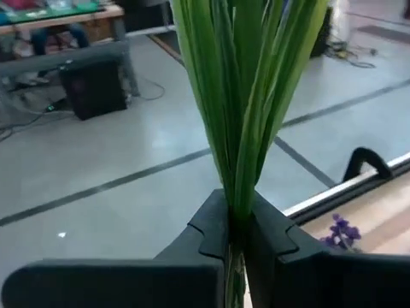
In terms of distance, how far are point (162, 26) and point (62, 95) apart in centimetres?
305.4

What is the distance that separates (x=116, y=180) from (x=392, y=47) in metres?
3.77

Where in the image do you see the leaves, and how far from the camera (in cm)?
[234,192], 9.4 cm

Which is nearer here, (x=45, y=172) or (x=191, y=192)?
(x=191, y=192)

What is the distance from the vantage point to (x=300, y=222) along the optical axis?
502 millimetres

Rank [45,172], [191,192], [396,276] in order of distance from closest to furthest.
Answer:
1. [396,276]
2. [191,192]
3. [45,172]

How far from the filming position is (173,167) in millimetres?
2023

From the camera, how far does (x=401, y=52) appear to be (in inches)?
133.66

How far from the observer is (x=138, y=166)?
2053 mm

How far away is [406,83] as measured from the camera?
277.4 cm

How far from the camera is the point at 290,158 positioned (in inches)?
78.89

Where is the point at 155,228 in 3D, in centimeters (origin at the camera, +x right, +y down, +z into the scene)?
(-28.2, 43.1, 159.4)

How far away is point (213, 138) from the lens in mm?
94

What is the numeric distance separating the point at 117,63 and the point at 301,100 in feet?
5.83

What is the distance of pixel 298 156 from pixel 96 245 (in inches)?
57.64

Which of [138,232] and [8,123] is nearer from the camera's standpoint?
[138,232]

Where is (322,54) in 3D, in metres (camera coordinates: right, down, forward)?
(1.509, -1.278, 3.523)

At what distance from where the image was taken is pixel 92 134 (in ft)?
8.05
